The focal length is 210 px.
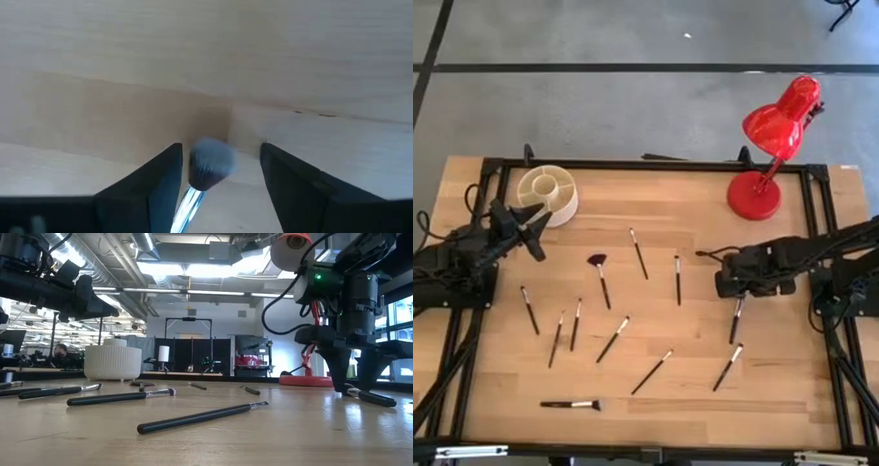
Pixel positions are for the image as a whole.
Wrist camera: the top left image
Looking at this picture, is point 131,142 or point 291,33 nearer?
point 291,33

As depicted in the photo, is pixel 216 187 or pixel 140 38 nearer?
pixel 140 38

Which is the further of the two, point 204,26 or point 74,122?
point 74,122

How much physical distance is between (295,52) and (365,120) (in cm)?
4.6

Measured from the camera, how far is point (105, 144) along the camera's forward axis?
11.8 centimetres

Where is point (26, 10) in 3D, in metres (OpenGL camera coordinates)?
(-0.082, 0.048, -0.095)

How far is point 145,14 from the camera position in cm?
9.0

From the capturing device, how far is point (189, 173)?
0.11m

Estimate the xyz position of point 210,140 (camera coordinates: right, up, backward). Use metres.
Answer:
(0.002, -0.012, -0.107)

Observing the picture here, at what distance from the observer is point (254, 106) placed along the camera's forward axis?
0.10m

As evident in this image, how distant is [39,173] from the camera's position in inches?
5.24

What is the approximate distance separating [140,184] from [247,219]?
0.293ft

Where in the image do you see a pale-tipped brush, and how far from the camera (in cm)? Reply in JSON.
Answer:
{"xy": [205, 170], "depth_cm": 10.7}

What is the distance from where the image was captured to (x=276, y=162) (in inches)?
3.39

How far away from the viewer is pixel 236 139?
0.351ft

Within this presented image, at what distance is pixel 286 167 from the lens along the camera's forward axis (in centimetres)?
7.8

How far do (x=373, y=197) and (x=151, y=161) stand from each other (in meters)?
0.07

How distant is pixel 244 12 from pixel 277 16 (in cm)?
1.3
